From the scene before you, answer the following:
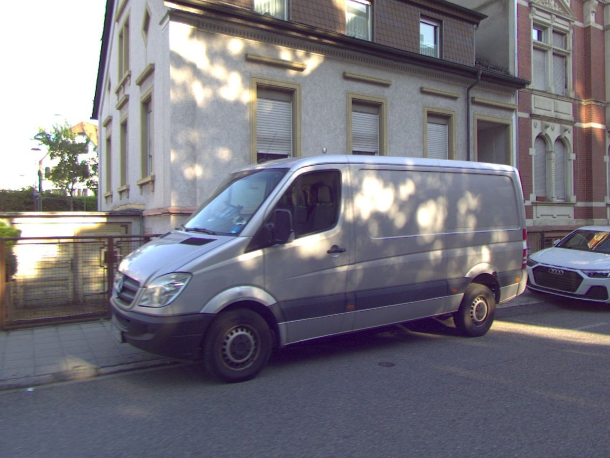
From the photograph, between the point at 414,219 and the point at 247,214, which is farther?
the point at 414,219

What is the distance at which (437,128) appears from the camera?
554 inches

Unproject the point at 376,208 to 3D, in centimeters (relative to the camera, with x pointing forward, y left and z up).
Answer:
(538, -84, 23)

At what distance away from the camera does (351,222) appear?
17.1 ft

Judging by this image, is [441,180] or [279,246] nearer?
[279,246]

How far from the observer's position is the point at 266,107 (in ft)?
35.8

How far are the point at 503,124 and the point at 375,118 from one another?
18.5 feet

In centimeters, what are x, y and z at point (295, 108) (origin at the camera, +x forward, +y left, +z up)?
(1120, 23, 285)

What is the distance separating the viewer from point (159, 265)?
422cm

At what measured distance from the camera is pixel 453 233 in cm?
607

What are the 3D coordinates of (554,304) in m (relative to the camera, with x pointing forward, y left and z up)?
(8.76, -4.65, -1.34)

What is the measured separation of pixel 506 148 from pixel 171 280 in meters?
14.4

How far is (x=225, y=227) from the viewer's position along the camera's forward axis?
178 inches

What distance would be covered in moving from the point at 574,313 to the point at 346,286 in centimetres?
501

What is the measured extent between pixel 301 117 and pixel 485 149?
27.0 feet

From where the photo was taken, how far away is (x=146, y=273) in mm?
4244

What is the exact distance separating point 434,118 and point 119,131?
9957 millimetres

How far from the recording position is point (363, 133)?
12513 mm

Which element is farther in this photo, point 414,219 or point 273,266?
point 414,219

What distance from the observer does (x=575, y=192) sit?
18.0 meters

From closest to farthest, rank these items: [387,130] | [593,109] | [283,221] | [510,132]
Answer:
[283,221]
[387,130]
[510,132]
[593,109]

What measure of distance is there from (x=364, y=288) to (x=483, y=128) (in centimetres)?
1307

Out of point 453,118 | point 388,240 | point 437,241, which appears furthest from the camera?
point 453,118
